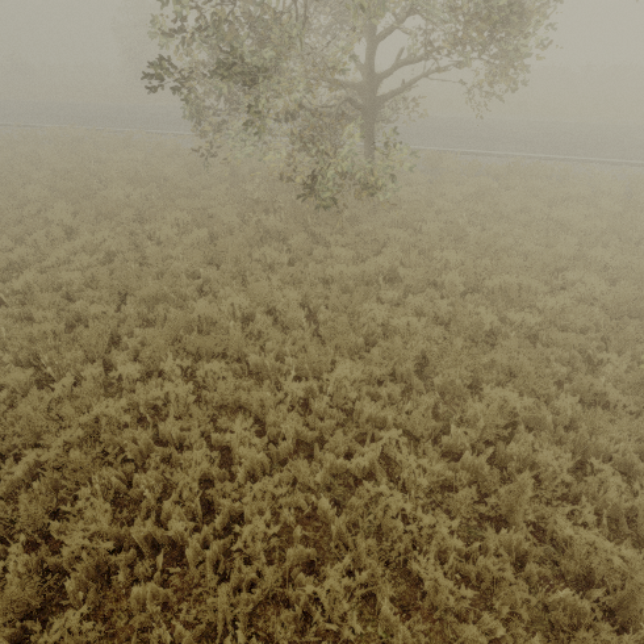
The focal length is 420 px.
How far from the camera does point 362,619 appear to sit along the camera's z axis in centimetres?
438

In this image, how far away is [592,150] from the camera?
17.0m

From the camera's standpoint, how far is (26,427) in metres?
5.45

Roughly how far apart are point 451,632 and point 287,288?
212 inches

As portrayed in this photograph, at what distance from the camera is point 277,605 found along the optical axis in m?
4.42

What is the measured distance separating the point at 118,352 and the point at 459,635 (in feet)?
19.5

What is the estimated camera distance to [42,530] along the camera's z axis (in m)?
4.83

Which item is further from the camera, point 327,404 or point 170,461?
point 327,404

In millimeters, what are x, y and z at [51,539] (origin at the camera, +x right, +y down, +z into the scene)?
(-3096, 2469, 4758)

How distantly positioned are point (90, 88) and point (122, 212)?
28.2m

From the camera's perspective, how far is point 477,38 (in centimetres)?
798

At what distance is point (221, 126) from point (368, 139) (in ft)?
13.9

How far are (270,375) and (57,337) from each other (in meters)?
4.01

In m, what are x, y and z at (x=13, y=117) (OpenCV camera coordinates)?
(-18.17, -12.04, 22.49)

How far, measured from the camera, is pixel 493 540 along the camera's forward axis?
486cm

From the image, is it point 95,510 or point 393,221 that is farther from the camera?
point 393,221

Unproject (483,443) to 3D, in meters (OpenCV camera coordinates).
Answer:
(2.17, 1.64, 6.12)

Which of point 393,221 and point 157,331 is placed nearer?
point 157,331

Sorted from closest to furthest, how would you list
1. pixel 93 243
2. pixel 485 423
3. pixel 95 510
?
pixel 95 510
pixel 485 423
pixel 93 243

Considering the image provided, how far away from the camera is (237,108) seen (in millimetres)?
11307

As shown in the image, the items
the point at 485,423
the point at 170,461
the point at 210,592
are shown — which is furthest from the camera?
the point at 485,423

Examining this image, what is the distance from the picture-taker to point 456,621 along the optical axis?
4.20 metres
